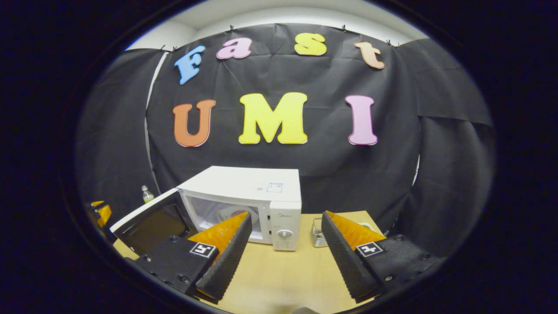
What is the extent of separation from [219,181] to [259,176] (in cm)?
15.4

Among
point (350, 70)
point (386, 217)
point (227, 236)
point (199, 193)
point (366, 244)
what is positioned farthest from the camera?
point (386, 217)

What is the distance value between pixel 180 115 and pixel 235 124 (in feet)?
1.261

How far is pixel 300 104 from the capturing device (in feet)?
2.143

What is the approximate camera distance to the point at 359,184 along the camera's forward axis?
2.256 ft

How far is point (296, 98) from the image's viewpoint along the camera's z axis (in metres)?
0.649

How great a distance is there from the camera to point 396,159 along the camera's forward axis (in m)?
0.625

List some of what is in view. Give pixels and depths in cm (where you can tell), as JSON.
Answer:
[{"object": "microwave", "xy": [262, 196], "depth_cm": 36.8}, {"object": "plate", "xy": [231, 214]}]

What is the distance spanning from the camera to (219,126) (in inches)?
26.27

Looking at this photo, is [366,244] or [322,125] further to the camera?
[322,125]

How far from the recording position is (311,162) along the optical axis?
0.696 m

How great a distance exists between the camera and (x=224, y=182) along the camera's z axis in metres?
0.462

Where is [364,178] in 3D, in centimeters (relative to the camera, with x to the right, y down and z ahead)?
(47.7, 13.6, 67.8)

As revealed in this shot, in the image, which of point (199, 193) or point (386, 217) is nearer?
point (199, 193)

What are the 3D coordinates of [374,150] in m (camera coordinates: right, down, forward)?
(0.520, -0.043, 0.639)

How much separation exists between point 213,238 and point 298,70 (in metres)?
0.814

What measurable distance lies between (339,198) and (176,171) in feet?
3.365

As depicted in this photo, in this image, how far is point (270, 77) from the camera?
639 millimetres
